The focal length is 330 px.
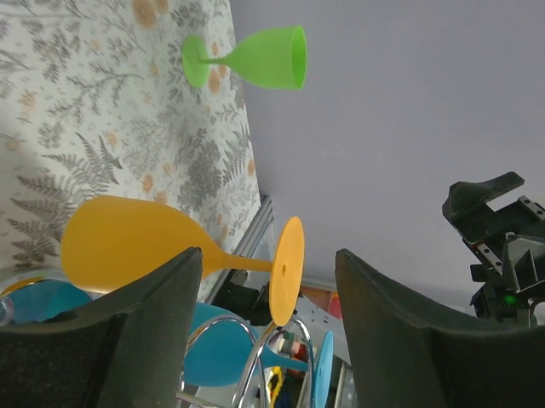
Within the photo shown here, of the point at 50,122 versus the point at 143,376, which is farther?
the point at 50,122

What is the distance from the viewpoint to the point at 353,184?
80.7 cm

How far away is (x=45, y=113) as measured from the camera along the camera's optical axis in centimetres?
29.9

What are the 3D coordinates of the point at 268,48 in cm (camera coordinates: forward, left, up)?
(43.3, 0.8, 21.0)

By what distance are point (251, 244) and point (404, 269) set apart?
1.450 feet

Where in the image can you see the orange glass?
(128, 241)

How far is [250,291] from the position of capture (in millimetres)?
681

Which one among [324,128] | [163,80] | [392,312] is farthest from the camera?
[324,128]

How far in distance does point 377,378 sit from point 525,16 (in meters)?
0.671

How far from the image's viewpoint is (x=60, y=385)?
0.056 metres

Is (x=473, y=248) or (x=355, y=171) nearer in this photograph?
(x=473, y=248)

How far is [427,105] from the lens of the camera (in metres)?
0.645

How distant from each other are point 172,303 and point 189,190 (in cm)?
45.0

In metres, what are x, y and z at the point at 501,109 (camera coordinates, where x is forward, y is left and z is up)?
(0.607, -0.420, 0.185)

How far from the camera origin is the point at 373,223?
2.817 feet

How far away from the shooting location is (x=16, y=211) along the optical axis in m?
0.284

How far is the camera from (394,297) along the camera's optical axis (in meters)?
0.087

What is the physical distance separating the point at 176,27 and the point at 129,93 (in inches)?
5.44
